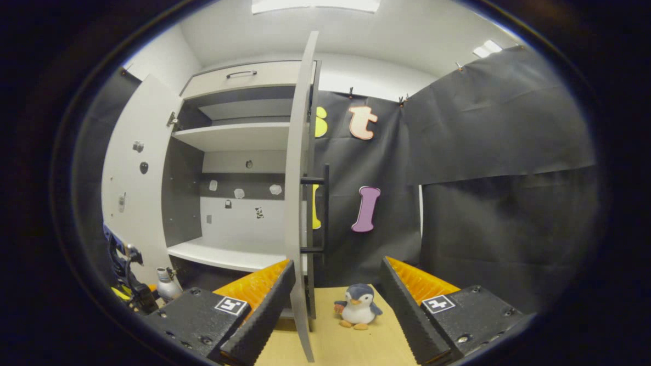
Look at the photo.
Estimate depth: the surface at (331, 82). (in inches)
The camera is 41.6 in from the surface at (331, 82).

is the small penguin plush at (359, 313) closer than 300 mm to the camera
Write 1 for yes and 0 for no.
0

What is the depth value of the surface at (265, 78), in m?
The camera is 0.428 m from the surface at (265, 78).

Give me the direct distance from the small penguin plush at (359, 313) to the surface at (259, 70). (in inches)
It's about 41.0 in.

